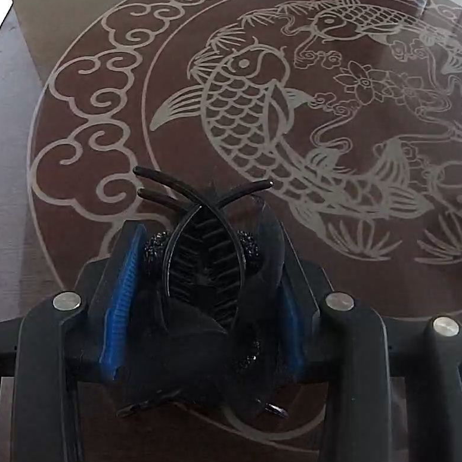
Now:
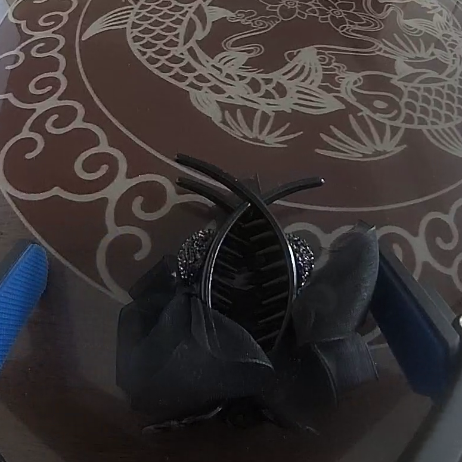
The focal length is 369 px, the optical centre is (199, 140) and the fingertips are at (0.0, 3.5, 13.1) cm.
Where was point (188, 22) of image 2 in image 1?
[268, 110]
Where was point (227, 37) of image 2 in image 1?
[313, 130]
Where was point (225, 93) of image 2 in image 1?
[325, 201]
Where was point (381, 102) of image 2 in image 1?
out of view
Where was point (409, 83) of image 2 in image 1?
out of view
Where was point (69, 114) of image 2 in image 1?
[155, 234]
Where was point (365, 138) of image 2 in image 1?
[453, 238]
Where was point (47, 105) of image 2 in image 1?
[125, 219]
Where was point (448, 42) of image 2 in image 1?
out of view
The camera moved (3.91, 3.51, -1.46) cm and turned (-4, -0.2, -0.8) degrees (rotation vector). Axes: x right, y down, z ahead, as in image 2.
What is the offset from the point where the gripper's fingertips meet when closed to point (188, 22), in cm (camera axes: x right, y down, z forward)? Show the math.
Match in image 1: (268, 110)
Lens distortion: small
With the camera's turn undone = (268, 110) rotated by (4, 0.2, 0.8) degrees = (270, 85)
Disparity in x = 270 − 188 = 82 px
Pixels from centre = 270 − 199 = 71 px
Depth = (focal length × move right − pixels from centre × move ahead) / disparity = (369 × 3.91 − 71 × (-1.46)) / 82 = (1442.79 − (-103.66)) / 82 = 1546.45 / 82 = 18.9 cm
Right of the camera ≈ -0.6 cm
Down from the camera ≈ -6.2 cm
Offset = (right, down, depth) − fingertips = (-0.6, -6.2, 18.9) − (0.0, 3.5, 13.1) = (-0.6, -9.7, 5.8) cm
Between the fingers? no
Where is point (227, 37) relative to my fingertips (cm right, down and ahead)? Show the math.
Match in image 1: (313, 130)
Lens distortion: small
With the camera's turn undone = (313, 130) rotated by (4, 0.2, 0.8) degrees = (315, 106)
Disparity in x = 315 − 227 = 88 px
Pixels from centre = 315 − 199 = 116 px
Depth = (focal length × move right − pixels from centre × move ahead) / disparity = (369 × 3.91 − 116 × (-1.46)) / 88 = (1442.79 − (-169.36)) / 88 = 1612.15 / 88 = 18.3 cm
Right of the camera = (x − centre x) × depth / focal length = (227 − 199) × 18.3 / 369 = 1.4 cm
Down from the camera = (y − centre y) × depth / focal length = (37 − 140) × 18.3 / 369 = -5.1 cm
Offset = (right, down, depth) − fingertips = (1.4, -5.1, 18.3) − (0.0, 3.5, 13.1) = (1.4, -8.6, 5.2) cm
Between the fingers? no
